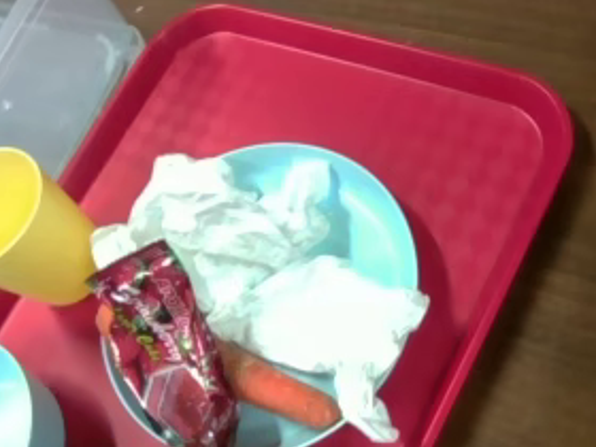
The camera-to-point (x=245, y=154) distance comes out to 42.0 cm.
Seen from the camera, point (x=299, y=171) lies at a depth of 41.3 cm.
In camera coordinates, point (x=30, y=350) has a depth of 43.4 cm.
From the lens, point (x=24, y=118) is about 45.0 cm away.
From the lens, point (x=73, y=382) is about 41.3 cm away.
